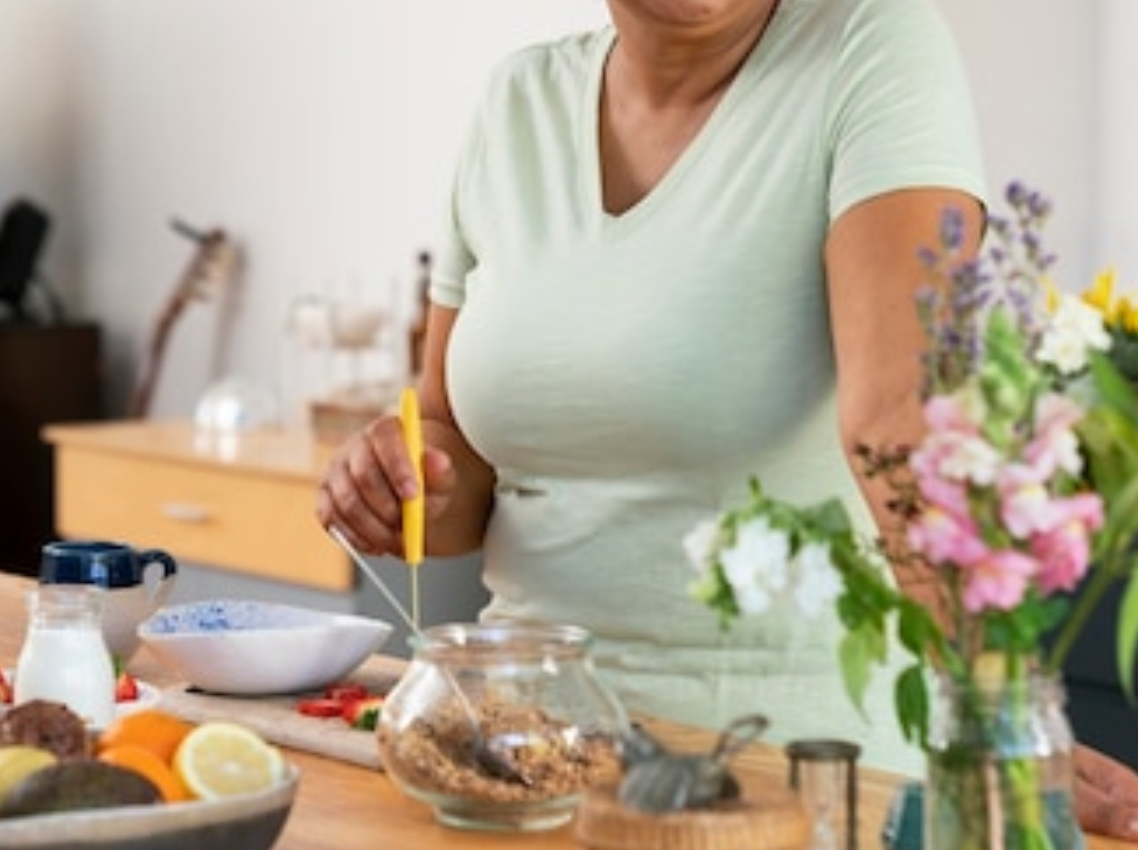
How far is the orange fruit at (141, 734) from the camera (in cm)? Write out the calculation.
Opposite edges: (100, 751), (193, 723)
True size ≈ 5.5 cm
Apparent size = √((193 − 100)² + (751 − 723)²) = 97 px
Focal length ≈ 2900 px
Depth = focal length × true size / apparent size = 2900 × 5.5 / 97 = 164.4 cm
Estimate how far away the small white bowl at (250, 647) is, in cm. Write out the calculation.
Opposite edges: (137, 631), (393, 631)
True size ≈ 18.1 cm
Apparent size = 393 − 137 = 256 px
Depth = focal length × true size / apparent size = 2900 × 18.1 / 256 = 205.0 cm
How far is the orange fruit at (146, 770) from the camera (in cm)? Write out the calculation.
Opposite edges: (104, 743), (190, 801)
True size ≈ 5.7 cm
Apparent size = √((190 − 104)² + (801 − 743)²) = 104 px
Depth = focal length × true size / apparent size = 2900 × 5.7 / 104 = 158.9 cm
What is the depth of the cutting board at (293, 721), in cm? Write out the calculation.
Opposite edges: (156, 692), (378, 741)
True size ≈ 15.6 cm
Apparent size = √((378 − 156)² + (741 − 692)²) = 227 px
Depth = focal length × true size / apparent size = 2900 × 15.6 / 227 = 199.3 cm
